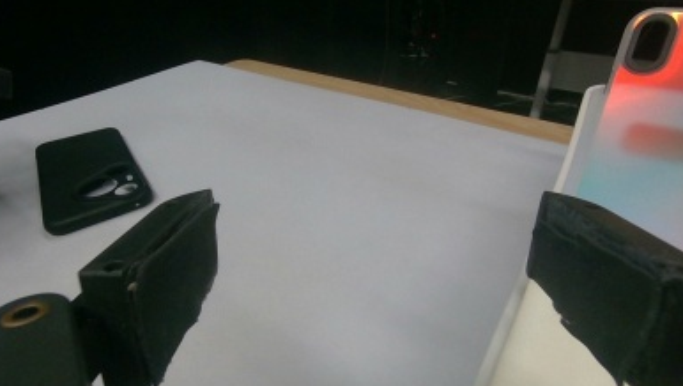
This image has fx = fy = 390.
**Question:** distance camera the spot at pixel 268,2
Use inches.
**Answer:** 58.2 inches

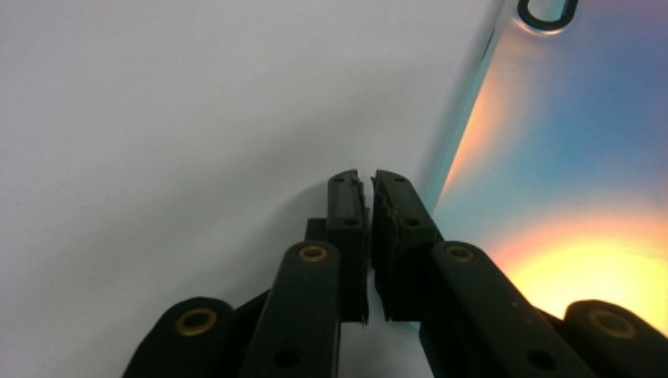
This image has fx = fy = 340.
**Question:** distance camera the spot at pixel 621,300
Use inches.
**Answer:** 3.4 inches

